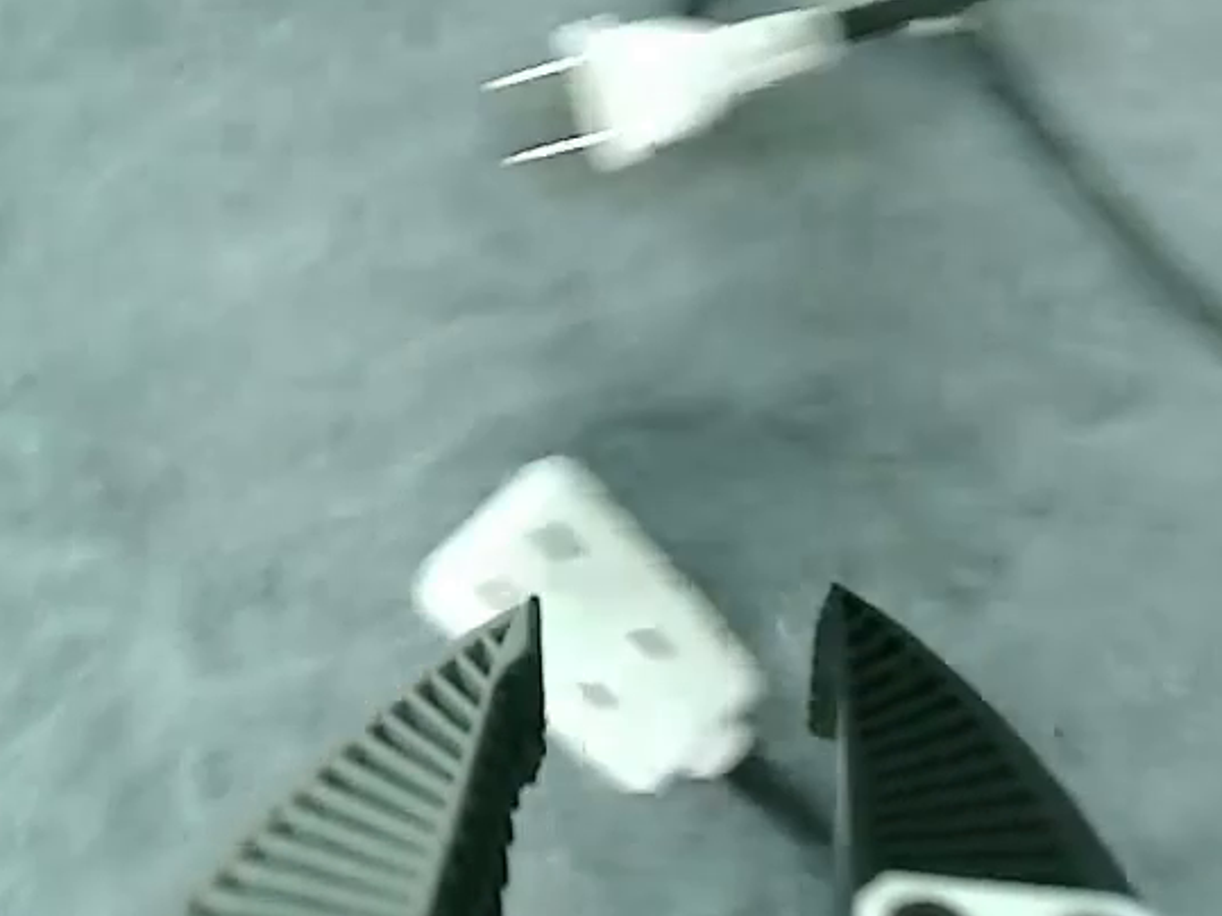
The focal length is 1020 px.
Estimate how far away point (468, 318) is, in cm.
17.7
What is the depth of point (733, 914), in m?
0.18
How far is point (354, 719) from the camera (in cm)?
17.3
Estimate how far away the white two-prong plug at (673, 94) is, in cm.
15.3
